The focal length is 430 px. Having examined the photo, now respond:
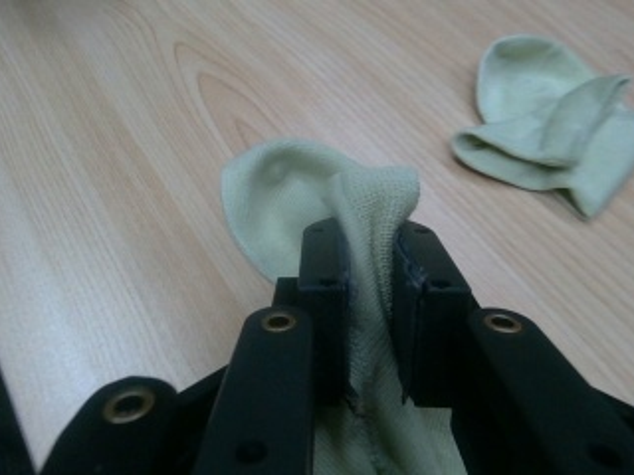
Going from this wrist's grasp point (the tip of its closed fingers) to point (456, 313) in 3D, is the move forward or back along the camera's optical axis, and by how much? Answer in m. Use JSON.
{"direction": "back", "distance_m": 0.036}

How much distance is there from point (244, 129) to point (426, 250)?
0.472 feet

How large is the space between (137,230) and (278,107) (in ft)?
0.300

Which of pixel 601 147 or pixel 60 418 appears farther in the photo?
pixel 601 147

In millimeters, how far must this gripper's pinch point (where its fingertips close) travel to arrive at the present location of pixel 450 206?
98

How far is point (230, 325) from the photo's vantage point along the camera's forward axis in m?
0.161

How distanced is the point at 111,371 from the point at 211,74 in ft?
0.503

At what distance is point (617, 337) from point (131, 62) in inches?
10.23

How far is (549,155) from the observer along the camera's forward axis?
0.631 feet

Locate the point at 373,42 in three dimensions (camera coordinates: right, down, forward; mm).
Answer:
(33, -113, 248)

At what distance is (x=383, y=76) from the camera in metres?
0.234

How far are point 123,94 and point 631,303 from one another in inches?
9.86

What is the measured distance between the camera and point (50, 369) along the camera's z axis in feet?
0.490

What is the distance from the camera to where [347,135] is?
8.30 inches

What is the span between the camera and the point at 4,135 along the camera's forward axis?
0.197m

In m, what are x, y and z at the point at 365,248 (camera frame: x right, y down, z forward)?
(0.011, 0.002, 0.095)

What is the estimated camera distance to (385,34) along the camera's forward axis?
0.252 meters

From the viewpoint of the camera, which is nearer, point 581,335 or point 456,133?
point 581,335

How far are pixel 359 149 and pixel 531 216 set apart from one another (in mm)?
85

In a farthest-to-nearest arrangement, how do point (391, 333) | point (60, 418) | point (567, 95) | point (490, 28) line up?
point (490, 28), point (567, 95), point (60, 418), point (391, 333)

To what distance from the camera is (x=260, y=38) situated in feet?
0.796

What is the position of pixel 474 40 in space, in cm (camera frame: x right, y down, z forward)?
(9.5, -11.8, 25.6)

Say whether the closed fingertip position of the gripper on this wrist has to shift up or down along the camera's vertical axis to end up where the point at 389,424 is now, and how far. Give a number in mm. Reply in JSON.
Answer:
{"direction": "down", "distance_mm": 30}

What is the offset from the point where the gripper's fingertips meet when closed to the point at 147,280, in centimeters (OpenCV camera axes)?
(-7.6, 1.0, 5.5)

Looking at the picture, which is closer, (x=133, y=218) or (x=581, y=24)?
(x=133, y=218)

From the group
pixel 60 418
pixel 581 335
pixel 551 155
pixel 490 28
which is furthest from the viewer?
pixel 490 28

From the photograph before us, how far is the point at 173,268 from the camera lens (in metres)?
0.171
